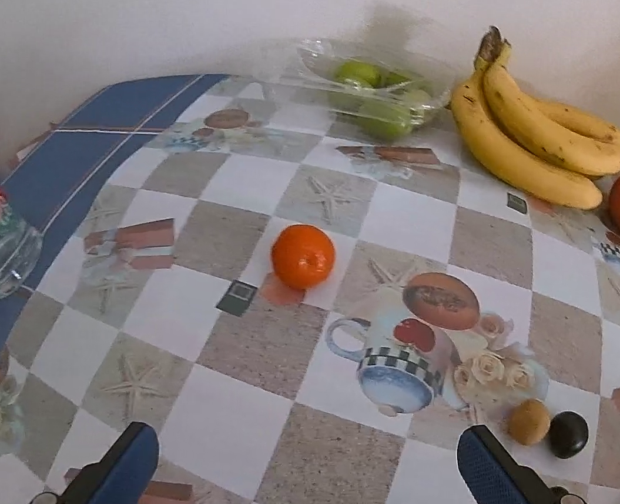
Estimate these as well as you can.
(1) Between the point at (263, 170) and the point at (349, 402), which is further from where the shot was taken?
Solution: point at (263, 170)
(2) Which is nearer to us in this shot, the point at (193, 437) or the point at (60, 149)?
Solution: point at (193, 437)
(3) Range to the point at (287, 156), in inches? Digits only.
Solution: 12.6
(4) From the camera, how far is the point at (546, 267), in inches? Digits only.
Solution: 9.3
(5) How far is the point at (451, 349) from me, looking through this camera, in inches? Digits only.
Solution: 8.1
